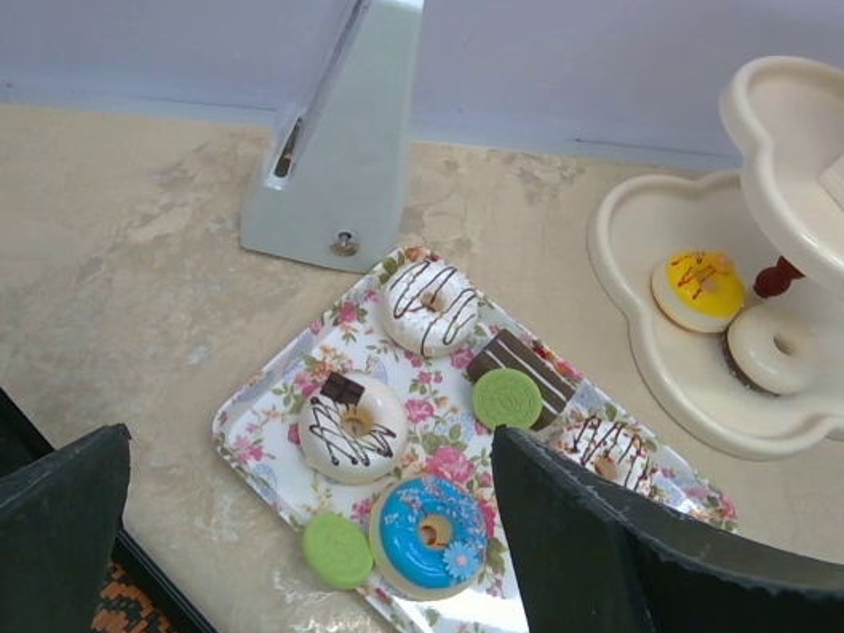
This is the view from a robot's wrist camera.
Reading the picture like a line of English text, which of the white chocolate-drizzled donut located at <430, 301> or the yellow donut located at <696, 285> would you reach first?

the white chocolate-drizzled donut

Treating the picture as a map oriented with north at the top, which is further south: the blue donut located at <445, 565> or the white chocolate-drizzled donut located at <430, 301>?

the blue donut

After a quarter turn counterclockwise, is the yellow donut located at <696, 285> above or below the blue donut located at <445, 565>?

above

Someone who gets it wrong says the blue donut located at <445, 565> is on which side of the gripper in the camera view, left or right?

left

